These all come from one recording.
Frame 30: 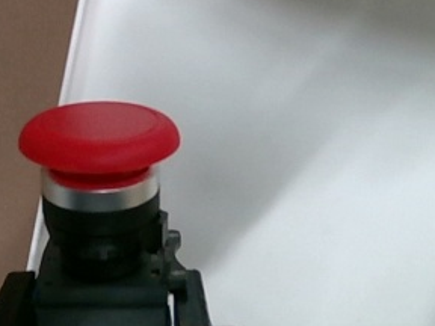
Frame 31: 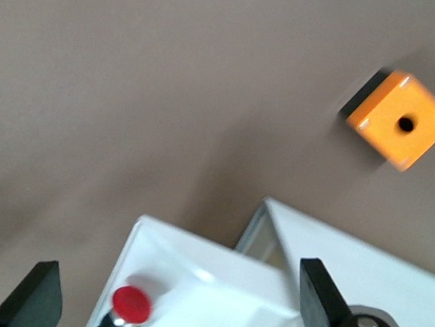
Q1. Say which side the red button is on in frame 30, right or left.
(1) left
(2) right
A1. (1) left

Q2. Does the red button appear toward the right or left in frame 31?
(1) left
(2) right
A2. (1) left

